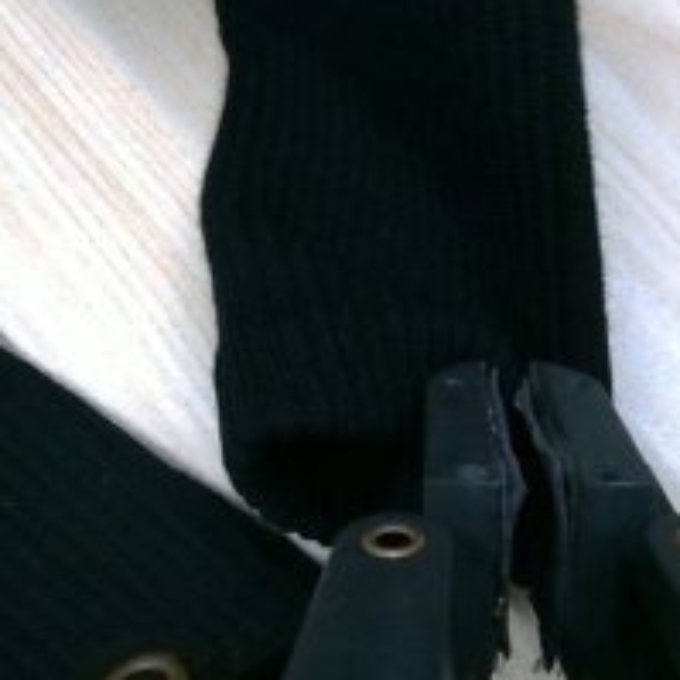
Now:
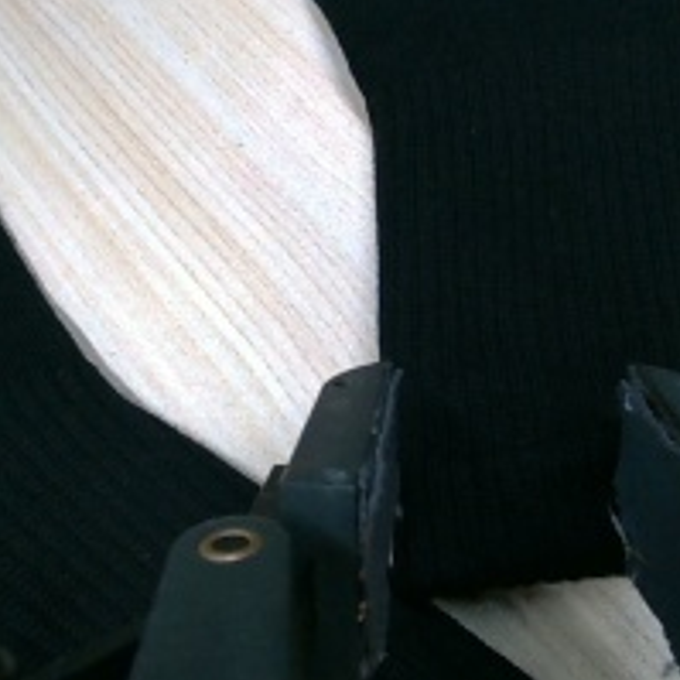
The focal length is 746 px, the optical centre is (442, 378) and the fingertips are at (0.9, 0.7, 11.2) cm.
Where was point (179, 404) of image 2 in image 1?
[55, 354]
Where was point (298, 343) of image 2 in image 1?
[182, 293]
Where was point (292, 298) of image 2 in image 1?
[177, 248]
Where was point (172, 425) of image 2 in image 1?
[48, 375]
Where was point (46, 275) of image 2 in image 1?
out of view
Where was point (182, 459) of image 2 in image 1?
[49, 407]
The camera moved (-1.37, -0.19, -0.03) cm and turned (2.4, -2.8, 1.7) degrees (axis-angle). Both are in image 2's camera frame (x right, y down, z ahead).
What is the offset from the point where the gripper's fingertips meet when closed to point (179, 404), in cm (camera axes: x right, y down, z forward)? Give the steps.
Match in image 1: (55, 354)
Lens distortion: small
Corrected for the turn = (55, 354) rotated by (-2.4, 2.8, -1.7) degrees = (100, 396)
Parallax in x = 100 - 179 = -79 px
Pixels from centre = 100 - 442 = -342 px
Depth = (focal length × move right - pixels from centre × move ahead) / parallax = (746 × (-1.37) - (-342) × (-0.03)) / (-79) = (-1022.02 - 10.26) / (-79) = -1032.28 / (-79) = 13.1 cm
Right of the camera = (x - centre x) × depth / focal length = (179 - 442) × 13.1 / 746 = -4.6 cm
Down from the camera = (y - centre y) × depth / focal length = (404 - 378) × 13.1 / 746 = 0.5 cm
From the fingertips = (right, down, depth) - fingertips = (-4.6, 0.5, 13.1) - (0.9, 0.7, 11.2) = (-5.5, -0.2, 1.9) cm
Between the fingers? no
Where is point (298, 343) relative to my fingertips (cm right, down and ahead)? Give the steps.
Match in image 1: (182, 293)
Lens distortion: small
Corrected for the turn = (182, 293) rotated by (-2.4, 2.8, -1.7) degrees = (221, 333)
Parallax in x = 221 - 298 = -77 px
Pixels from centre = 221 - 442 = -221 px
Depth = (focal length × move right - pixels from centre × move ahead) / parallax = (746 × (-1.37) - (-221) × (-0.03)) / (-77) = (-1022.02 - 6.63) / (-77) = -1028.65 / (-77) = 13.4 cm
Right of the camera = (x - centre x) × depth / focal length = (298 - 442) × 13.4 / 746 = -2.6 cm
Down from the camera = (y - centre y) × depth / focal length = (343 - 378) × 13.4 / 746 = -0.6 cm
From the fingertips = (right, down, depth) - fingertips = (-2.6, -0.6, 13.4) - (0.9, 0.7, 11.2) = (-3.5, -1.3, 2.2) cm
Between the fingers? no
